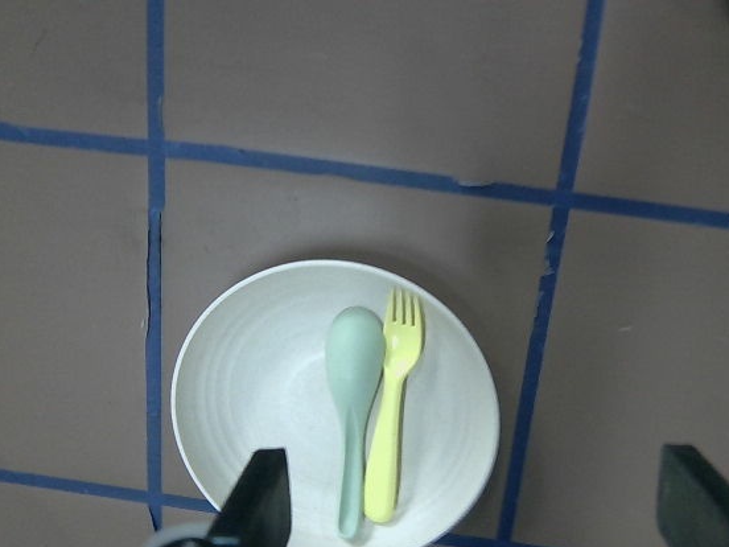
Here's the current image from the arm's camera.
Compared with panning left, does panning the camera right carry more or less chance of the plate located at (248,386) blocking the middle of the view?
Less.
If the plate located at (248,386) gets towed away from the middle of the image, which side goes first, right or left?
Left.
